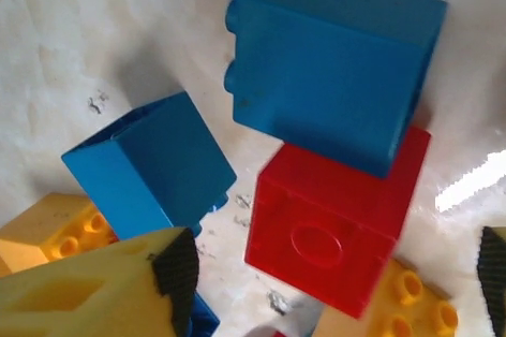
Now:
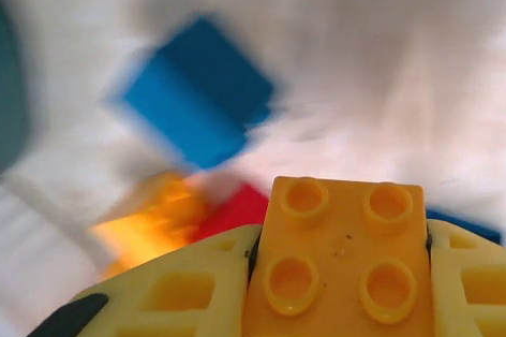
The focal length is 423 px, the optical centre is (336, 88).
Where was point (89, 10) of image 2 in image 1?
[57, 38]
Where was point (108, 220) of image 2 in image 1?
[7, 239]
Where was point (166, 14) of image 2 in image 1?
[141, 77]
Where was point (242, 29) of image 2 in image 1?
[215, 121]
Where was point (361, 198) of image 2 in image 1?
moved
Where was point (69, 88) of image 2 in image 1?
[2, 89]
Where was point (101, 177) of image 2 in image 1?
[6, 175]
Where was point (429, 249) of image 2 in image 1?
on the gripper
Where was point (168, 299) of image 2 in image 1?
on the gripper
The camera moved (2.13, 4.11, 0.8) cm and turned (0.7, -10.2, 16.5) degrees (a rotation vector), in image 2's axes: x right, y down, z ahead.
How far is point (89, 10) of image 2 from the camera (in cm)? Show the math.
Match in image 1: (57, 38)
Lens distortion: small
Corrected for the turn = (57, 38) rotated by (-0.7, 10.2, -16.5) degrees = (152, 111)
Parallax in y = 111 - 10 = 101 px
Pixels from centre = 111 - 88 = 23 px
Depth = (focal length · move down - pixels from centre · move ahead) / parallax = (423 · 4.11 - 23 · 0.8) / 101 = (1738.53 - 18.4) / 101 = 1720.13 / 101 = 17.0 cm
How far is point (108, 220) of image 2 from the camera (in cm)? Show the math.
Match in image 1: (7, 239)
Lens distortion: small
Corrected for the turn = (7, 239) rotated by (-0.7, 10.2, -16.5) degrees = (161, 298)
Parallax in y = 298 - 220 = 78 px
Pixels from centre = 298 - 88 = 210 px
Depth = (focal length · move down - pixels from centre · move ahead) / parallax = (423 · 4.11 - 210 · 0.8) / 78 = (1738.53 - 168) / 78 = 1570.53 / 78 = 20.1 cm
